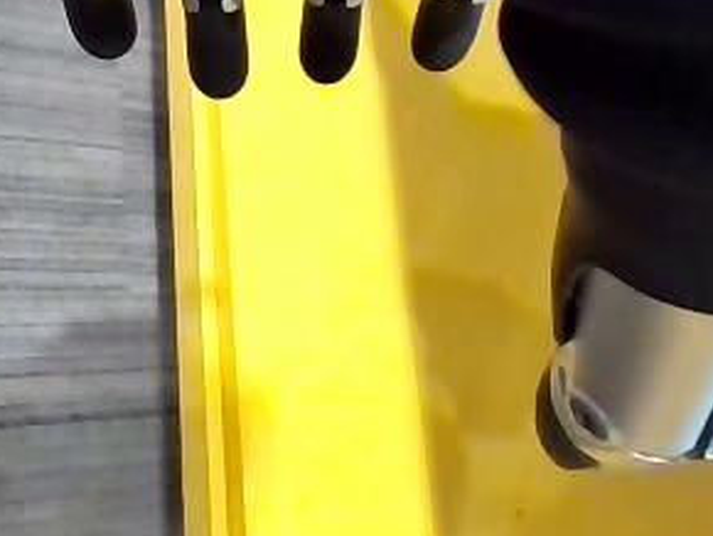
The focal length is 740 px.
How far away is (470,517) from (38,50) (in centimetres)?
51.0

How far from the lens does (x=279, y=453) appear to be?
0.43 metres

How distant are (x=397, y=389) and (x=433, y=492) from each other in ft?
0.20

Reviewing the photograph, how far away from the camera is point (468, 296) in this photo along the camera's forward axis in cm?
49.8

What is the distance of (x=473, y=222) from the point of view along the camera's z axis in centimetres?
51.4

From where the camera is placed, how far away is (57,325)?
599 millimetres

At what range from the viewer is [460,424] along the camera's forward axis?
474 mm

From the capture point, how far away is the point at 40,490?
1.893 feet

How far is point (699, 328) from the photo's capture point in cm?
9.5

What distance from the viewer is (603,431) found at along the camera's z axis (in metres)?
0.12

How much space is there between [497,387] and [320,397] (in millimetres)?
122

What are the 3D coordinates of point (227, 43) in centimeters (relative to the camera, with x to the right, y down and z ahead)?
(-3.0, -5.1, 16.4)

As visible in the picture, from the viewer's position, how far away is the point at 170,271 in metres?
0.65

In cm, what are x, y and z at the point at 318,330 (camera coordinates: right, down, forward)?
(-2.4, 3.7, 45.2)

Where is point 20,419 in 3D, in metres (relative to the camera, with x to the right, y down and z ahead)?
(-0.254, 0.112, 0.578)

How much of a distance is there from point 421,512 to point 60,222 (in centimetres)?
37.1
